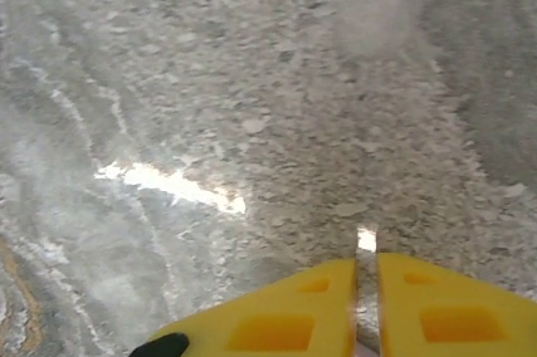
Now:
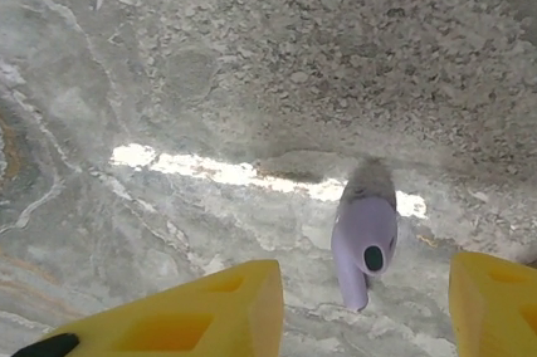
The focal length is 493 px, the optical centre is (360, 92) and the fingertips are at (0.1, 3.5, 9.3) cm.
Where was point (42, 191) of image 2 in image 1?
out of view
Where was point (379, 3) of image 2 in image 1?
[484, 240]
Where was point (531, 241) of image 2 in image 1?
out of view
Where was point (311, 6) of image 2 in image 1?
[412, 235]
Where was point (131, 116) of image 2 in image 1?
[185, 309]
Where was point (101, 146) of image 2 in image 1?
[143, 332]
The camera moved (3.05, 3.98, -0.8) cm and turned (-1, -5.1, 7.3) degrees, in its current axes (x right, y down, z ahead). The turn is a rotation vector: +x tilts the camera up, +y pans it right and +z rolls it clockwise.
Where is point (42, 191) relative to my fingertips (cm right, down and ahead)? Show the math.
In image 1: out of view, so can't triangulate
Depth ≈ 11.7 cm
Right of the camera = (x - centre x) * depth / focal length = (42 - 360) * 11.7 / 493 = -7.5 cm
Down from the camera = (y - centre y) * depth / focal length = (191 - 92) * 11.7 / 493 = 2.3 cm
From the fingertips = (right, down, depth) - fingertips = (-7.5, 2.3, 11.7) - (0.1, 3.5, 9.3) = (-7.6, -1.2, 2.4) cm
Between the fingers? no
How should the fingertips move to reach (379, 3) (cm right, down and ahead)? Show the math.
In image 1: (484, 240)
Lens distortion: small
Without the rotation = (484, 240) rotated by (1, 5.1, -7.3) degrees = (549, 215)
Disparity in y = 215 - 3 = 212 px
Pixels from centre = 215 - 92 = 123 px
Depth = (focal length * move down - pixels from centre * move ahead) / disparity = (493 * 3.98 - 123 * (-0.8)) / 212 = (1962.14 - (-98.4)) / 212 = 2060.54 / 212 = 9.7 cm
Right of the camera = (x - centre x) * depth / focal length = (379 - 360) * 9.7 / 493 = 0.4 cm
Down from the camera = (y - centre y) * depth / focal length = (3 - 92) * 9.7 / 493 = -1.8 cm
From the fingertips = (right, down, depth) - fingertips = (0.4, -1.8, 9.7) - (0.1, 3.5, 9.3) = (0.3, -5.3, 0.4) cm
Between the fingers? no
